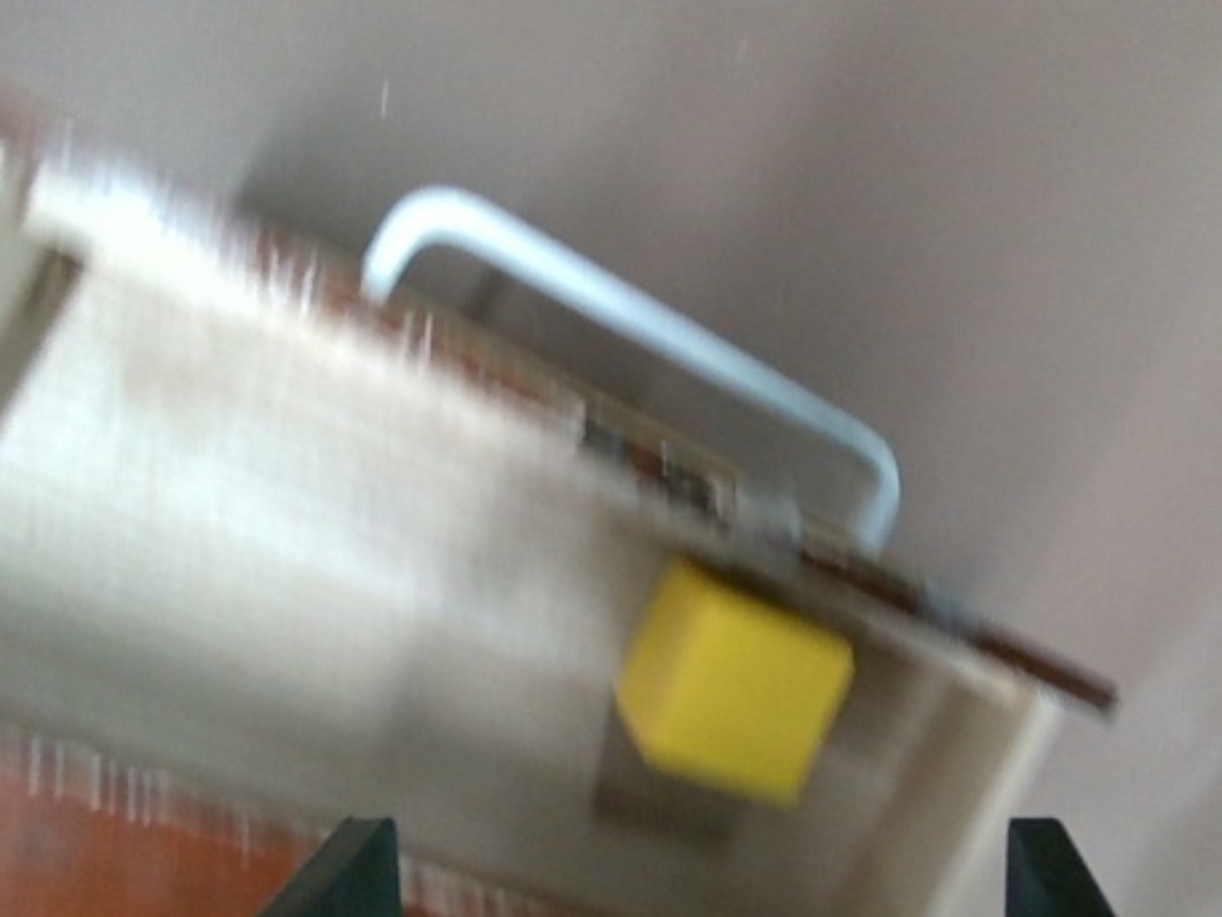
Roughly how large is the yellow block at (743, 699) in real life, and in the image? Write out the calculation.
Real size ≈ 7.2 cm
Edge pixels: (632, 647), (823, 737)
Size in pixels = √((823 − 632)² + (737 − 647)²) = 211 px
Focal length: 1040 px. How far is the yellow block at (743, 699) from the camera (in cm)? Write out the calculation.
Distance = focal length × real size / size in pixels = 1040 × 7.2 / 211 = 35.5 cm
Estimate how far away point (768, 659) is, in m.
0.338
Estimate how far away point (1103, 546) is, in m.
0.534
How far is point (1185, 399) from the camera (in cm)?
53.4
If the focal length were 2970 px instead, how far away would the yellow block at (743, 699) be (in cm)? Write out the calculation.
Distance = focal length × real size / size in pixels = 2970 × 7.2 / 211 = 101.3 cm
